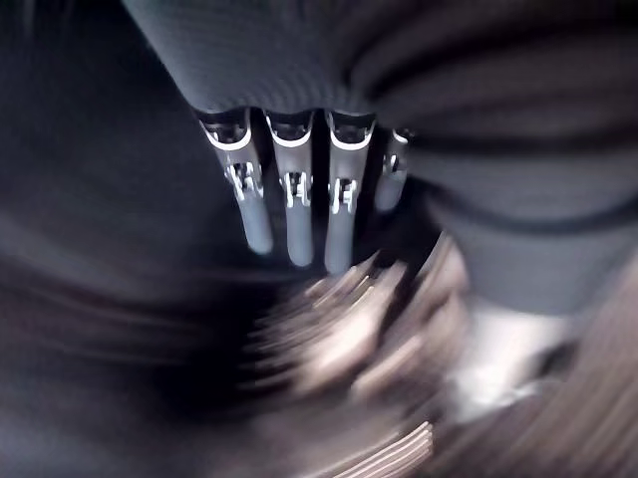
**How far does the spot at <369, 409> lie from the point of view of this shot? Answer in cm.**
8.7 cm

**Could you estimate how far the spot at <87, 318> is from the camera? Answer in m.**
0.115 m

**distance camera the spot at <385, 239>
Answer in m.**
0.117 m

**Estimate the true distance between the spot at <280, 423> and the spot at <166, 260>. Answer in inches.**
3.2 in

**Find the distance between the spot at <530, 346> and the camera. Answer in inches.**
3.4 in

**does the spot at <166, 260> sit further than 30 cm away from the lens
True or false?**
false

